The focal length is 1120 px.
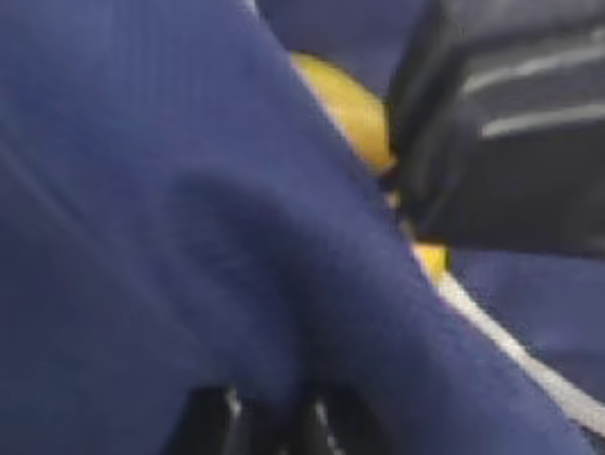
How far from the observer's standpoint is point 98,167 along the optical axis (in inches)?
4.24

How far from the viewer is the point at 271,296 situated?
0.111 meters

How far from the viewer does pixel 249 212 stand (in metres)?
0.108

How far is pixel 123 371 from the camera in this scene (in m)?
0.116

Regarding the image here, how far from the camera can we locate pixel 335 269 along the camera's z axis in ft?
0.359

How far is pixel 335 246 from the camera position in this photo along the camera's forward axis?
10.9 centimetres

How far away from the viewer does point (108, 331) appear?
116 mm

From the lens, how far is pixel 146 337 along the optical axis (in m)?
0.115

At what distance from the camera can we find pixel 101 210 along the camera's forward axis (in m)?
0.109
